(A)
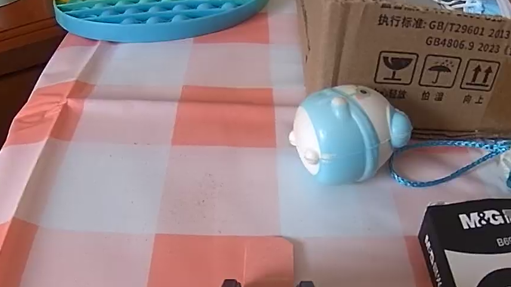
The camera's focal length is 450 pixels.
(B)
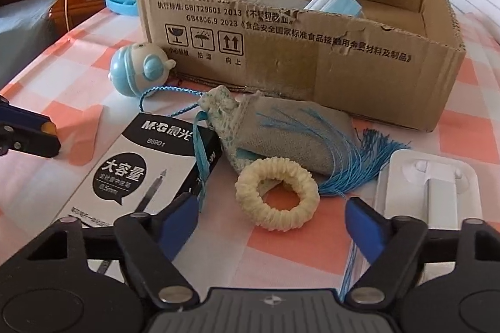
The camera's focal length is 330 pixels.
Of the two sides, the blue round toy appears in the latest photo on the left.
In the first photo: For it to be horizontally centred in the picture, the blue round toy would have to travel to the left.
